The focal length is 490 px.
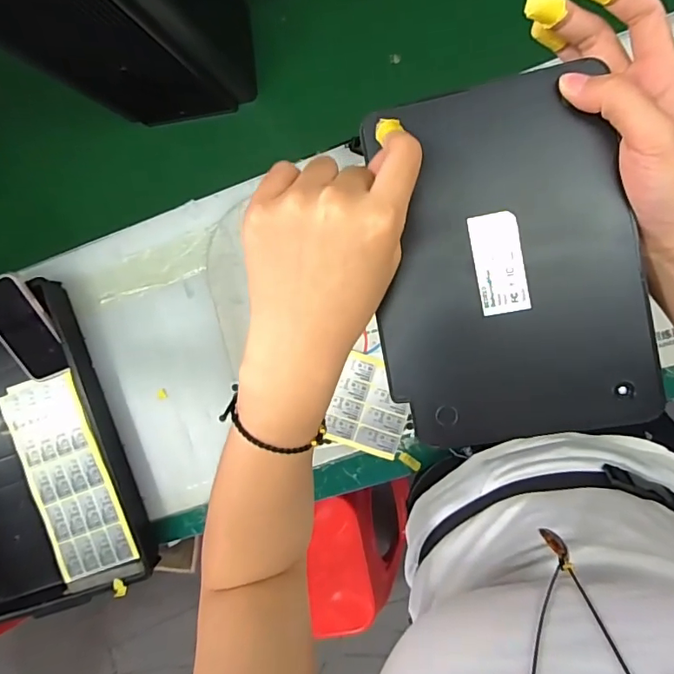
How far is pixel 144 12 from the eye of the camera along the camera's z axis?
0.45 meters

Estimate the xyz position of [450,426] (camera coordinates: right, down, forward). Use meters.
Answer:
(0.065, 0.049, 0.276)

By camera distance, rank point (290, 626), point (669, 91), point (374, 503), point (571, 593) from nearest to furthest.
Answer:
point (669, 91), point (571, 593), point (290, 626), point (374, 503)

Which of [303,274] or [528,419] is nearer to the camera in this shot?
[303,274]

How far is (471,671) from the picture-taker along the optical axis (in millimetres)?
232

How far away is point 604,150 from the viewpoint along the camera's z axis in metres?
0.24

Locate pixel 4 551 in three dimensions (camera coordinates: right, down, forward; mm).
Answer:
(-499, 320, 782)

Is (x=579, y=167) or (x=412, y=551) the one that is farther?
(x=412, y=551)

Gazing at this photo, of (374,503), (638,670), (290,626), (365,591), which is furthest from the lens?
(374,503)

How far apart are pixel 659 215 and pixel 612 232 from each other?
0.85 inches

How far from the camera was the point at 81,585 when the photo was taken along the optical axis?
732 mm

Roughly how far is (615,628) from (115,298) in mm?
651

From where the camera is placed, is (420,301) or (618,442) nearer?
(420,301)

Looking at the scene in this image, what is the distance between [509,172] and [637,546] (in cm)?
25.9

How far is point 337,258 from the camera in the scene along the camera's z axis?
21.9 centimetres

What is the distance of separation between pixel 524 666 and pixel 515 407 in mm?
118

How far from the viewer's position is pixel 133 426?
70.8 centimetres

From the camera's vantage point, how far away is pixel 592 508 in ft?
1.19

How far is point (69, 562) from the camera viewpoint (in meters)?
0.73

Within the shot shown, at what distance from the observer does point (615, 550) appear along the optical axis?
31.9cm

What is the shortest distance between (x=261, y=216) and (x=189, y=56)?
0.41 metres

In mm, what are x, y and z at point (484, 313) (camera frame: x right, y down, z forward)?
(82, -14, 267)

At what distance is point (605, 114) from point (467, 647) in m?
0.27
